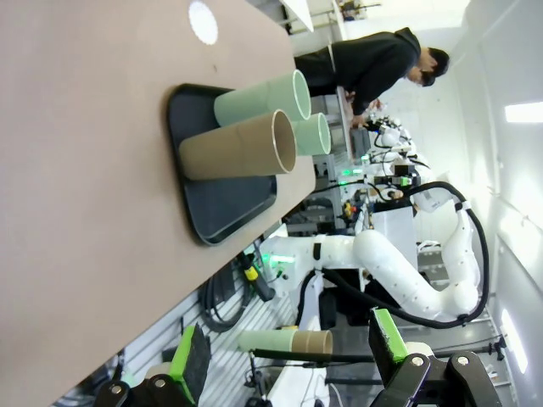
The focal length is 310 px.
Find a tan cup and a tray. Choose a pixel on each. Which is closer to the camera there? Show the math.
Tan cup: pixel (257, 146), depth ≈ 37.3 cm
Tray: pixel (221, 205), depth ≈ 53.5 cm
Comparison: 37.3 < 53.5
Closer: tan cup
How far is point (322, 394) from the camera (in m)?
1.212
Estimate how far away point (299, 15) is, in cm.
129.4
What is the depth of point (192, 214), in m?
0.439
